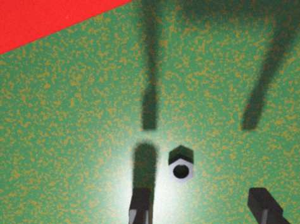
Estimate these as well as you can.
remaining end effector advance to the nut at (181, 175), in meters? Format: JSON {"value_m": 0.041}
